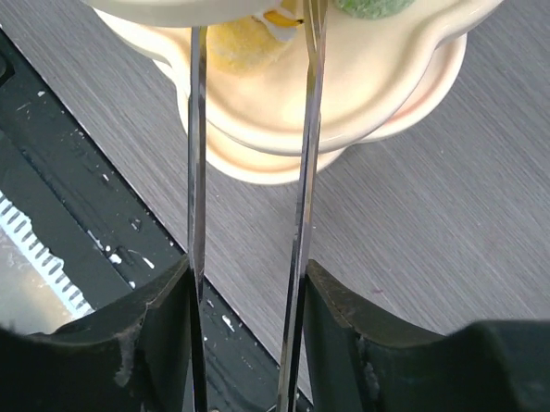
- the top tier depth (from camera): 91 millimeters
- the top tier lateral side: left
